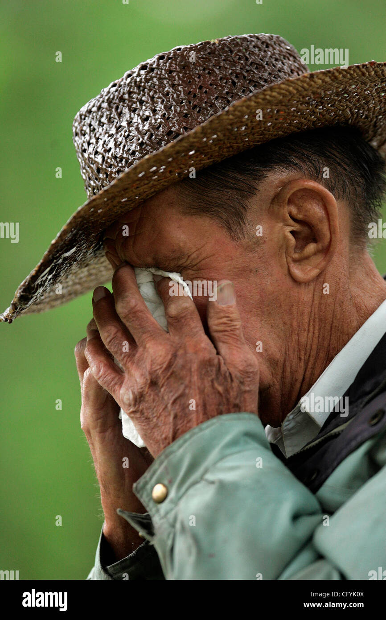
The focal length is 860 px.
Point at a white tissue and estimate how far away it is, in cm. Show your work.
Location: (159, 318)
Opposite edges: (130, 440), (159, 270)
Size in pixels = √((159 − 130)² + (440 − 270)²) = 172 px
Actual size ≈ 11.5 cm
Depth = focal length × actual size ÷ size in pixels = 860 × 11.5 ÷ 172 = 57.5 cm
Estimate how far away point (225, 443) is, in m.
0.496
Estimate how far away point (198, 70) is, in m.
0.556
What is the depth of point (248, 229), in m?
0.563
